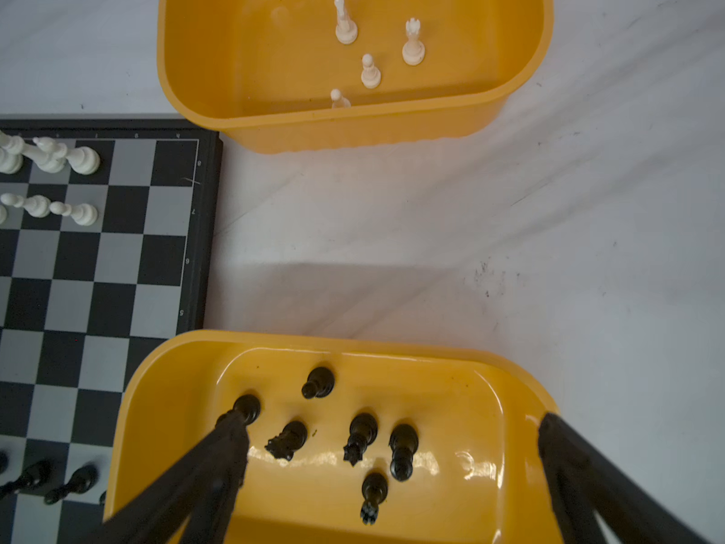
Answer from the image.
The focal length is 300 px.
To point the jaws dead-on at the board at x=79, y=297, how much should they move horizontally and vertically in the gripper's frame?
23.3cm to the left, then 4.2cm down
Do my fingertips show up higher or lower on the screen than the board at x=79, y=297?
lower
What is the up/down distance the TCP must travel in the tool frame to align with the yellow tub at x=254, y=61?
11.0cm up
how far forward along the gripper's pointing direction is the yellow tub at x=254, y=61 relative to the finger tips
approximately 23.8cm
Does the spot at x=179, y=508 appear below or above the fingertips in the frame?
below
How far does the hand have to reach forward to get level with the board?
approximately 13.3cm
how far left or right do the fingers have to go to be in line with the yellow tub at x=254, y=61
11.1cm to the left
